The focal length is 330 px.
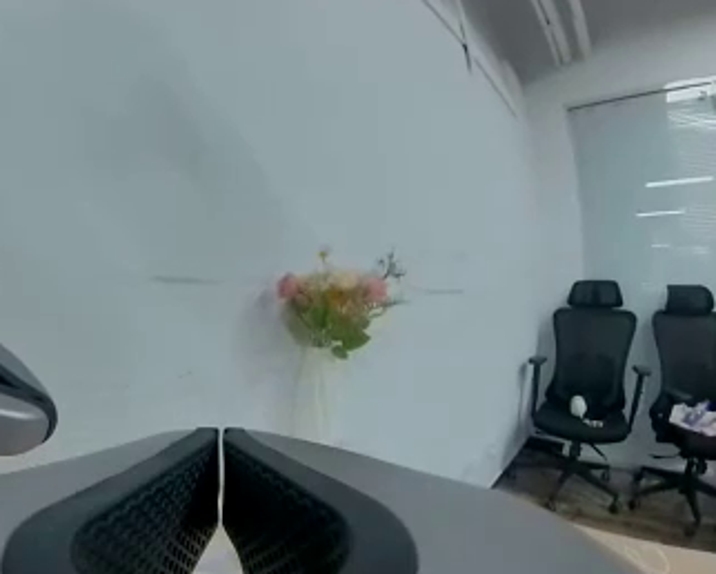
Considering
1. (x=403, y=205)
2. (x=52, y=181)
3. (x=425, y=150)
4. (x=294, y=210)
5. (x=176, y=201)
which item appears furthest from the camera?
(x=425, y=150)

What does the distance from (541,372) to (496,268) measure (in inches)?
35.39

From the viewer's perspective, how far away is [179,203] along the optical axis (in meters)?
0.394

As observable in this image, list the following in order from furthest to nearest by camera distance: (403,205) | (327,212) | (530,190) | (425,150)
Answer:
1. (530,190)
2. (425,150)
3. (403,205)
4. (327,212)

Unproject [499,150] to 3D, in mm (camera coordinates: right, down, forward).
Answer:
(706, -630, 1599)

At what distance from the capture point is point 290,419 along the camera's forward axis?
1.882 ft

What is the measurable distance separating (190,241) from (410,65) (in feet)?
2.927

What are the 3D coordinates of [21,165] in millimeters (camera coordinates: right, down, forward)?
(-358, -135, 228)

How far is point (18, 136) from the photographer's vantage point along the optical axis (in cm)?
22.2

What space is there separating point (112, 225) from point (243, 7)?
0.470 m

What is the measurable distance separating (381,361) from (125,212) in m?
0.621

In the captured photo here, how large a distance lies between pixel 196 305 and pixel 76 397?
7.84 inches

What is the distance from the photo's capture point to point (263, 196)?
1.669ft

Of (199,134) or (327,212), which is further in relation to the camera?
(327,212)

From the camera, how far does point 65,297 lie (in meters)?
0.282

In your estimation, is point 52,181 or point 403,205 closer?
point 52,181

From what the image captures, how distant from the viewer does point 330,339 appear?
0.534 metres

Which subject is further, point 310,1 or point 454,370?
point 454,370

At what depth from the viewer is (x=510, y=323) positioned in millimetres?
1684

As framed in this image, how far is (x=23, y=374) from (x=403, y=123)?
0.945m

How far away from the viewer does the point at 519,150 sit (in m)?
1.954

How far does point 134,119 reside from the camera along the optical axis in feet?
1.097

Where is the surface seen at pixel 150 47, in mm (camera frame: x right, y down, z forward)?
(-267, -343, 340)
